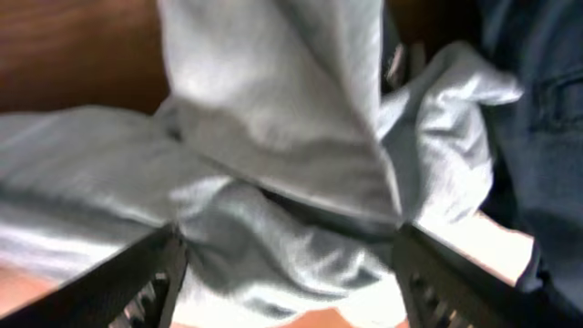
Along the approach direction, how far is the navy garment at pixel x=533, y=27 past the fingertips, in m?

0.017 metres

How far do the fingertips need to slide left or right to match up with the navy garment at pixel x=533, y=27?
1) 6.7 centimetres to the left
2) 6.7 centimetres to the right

2) 6.7 centimetres to the right

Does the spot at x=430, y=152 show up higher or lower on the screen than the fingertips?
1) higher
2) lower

1) higher

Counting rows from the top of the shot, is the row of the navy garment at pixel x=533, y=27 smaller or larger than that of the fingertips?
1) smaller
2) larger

1) smaller

